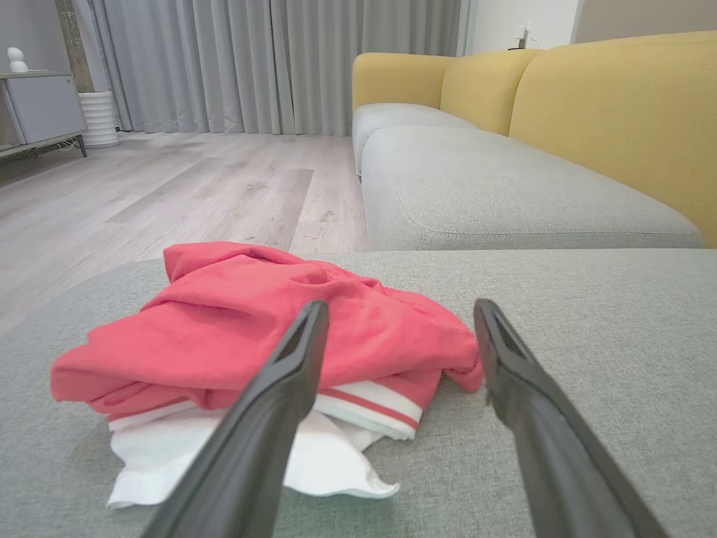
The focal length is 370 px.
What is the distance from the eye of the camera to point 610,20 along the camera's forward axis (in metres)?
1.297

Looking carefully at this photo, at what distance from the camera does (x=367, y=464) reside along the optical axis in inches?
5.79

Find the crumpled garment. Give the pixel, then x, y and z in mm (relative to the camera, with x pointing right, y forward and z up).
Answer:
(258, 320), at (-43, 164, -23)

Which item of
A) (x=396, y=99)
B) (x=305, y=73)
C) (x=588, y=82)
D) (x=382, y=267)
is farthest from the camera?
(x=305, y=73)

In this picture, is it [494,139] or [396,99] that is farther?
[396,99]

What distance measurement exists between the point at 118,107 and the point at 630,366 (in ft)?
13.140

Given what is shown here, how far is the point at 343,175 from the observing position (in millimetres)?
2123

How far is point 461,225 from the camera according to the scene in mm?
552

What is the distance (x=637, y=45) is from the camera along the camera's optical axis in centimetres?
82.3

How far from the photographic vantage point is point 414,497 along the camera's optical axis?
14.8 cm

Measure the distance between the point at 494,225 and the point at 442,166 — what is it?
0.907 feet

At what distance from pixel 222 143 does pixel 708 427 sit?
3.180 metres

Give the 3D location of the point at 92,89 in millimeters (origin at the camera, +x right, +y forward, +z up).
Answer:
(-1801, 2658, 1220)

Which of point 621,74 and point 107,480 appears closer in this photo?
point 107,480

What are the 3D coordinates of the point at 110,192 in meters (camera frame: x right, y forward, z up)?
(-1.137, 1.800, 0.351)

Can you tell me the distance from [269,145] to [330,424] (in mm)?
3013

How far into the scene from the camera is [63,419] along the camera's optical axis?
0.658 feet

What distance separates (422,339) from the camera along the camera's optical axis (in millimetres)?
177
